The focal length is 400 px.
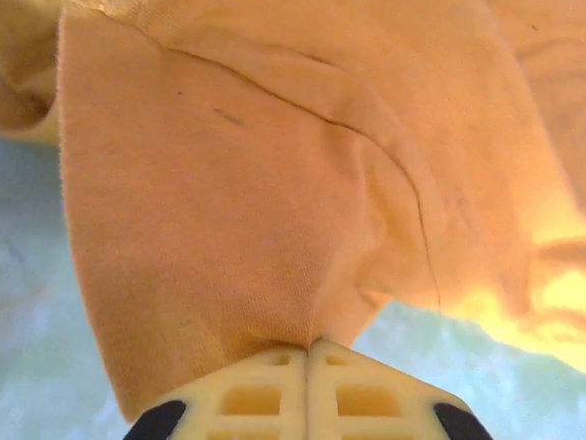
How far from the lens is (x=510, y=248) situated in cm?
18.6

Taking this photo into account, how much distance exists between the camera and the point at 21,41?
0.464 ft

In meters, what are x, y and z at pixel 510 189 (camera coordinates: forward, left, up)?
(0.183, -0.103, 0.015)

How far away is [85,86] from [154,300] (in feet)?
0.253

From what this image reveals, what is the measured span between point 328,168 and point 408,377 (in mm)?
91

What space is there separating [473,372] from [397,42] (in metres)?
0.163

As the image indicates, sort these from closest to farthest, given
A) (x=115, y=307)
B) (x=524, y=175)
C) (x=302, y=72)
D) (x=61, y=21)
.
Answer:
(x=115, y=307)
(x=61, y=21)
(x=302, y=72)
(x=524, y=175)

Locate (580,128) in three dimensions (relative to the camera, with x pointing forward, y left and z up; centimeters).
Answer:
(21.4, -16.0, 5.1)

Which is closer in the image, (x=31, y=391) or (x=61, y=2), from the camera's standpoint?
(x=61, y=2)

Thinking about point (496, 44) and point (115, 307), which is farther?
point (496, 44)

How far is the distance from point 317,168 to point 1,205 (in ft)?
0.430

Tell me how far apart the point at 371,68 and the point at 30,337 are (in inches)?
7.03

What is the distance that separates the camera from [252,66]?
157 mm

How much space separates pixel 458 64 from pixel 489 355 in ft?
0.474

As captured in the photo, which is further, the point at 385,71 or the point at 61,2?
the point at 385,71

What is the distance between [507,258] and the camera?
0.605 ft

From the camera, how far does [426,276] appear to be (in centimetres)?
17.6

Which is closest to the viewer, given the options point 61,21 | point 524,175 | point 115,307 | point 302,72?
point 115,307

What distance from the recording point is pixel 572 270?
0.599ft

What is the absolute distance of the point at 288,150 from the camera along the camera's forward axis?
0.147m

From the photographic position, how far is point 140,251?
0.107 metres

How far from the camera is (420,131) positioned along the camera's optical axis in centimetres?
17.0

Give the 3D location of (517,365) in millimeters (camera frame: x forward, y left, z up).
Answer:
(204, -118, -76)
